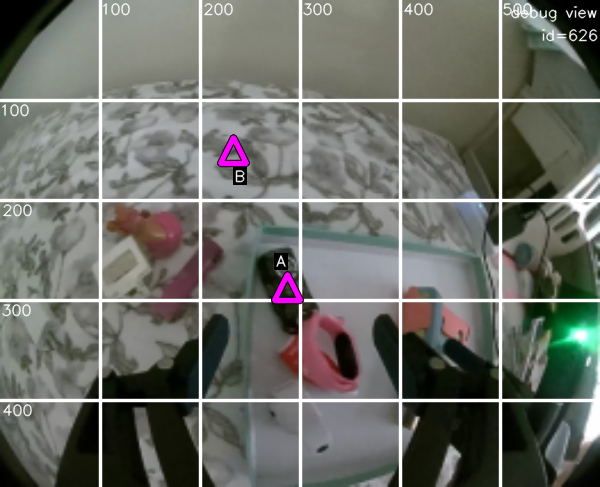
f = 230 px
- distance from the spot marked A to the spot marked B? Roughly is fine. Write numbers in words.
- Seventeen centimetres
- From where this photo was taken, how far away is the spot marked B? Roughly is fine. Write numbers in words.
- Twenty-four centimetres
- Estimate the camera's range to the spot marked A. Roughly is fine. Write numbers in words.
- Seventeen centimetres
